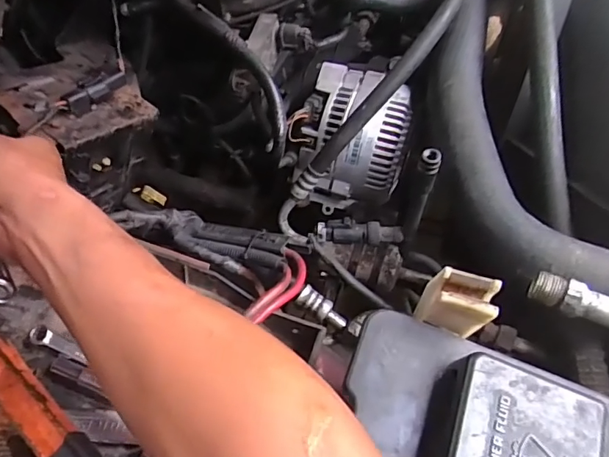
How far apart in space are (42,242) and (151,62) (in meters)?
0.415

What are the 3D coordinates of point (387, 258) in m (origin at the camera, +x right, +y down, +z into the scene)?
(0.089, 0.033, 0.537)

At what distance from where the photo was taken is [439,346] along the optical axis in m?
0.333

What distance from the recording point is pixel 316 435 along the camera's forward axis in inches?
7.78

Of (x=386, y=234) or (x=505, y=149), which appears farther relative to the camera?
(x=505, y=149)

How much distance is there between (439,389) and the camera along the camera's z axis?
0.314 metres

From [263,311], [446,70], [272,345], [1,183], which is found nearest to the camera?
[272,345]

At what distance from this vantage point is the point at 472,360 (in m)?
0.302

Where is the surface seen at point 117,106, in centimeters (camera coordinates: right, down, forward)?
(-18.8, -12.3, 48.1)

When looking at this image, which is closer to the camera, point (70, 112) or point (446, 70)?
point (70, 112)

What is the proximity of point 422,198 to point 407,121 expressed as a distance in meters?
0.148

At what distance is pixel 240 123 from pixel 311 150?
0.116 meters

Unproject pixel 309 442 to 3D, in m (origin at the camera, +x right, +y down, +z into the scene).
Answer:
(0.002, 0.085, 0.195)

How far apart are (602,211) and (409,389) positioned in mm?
229

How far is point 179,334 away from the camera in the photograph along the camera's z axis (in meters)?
0.226

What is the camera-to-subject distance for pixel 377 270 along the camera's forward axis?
539 mm

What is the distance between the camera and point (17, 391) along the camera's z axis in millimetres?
355

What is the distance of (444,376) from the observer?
32.0 centimetres

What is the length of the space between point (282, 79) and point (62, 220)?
1.489ft

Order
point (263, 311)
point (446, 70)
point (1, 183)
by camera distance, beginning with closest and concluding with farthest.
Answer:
point (1, 183)
point (263, 311)
point (446, 70)

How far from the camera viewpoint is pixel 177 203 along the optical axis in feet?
2.593

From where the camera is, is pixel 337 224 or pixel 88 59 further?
pixel 88 59

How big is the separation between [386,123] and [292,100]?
131 millimetres
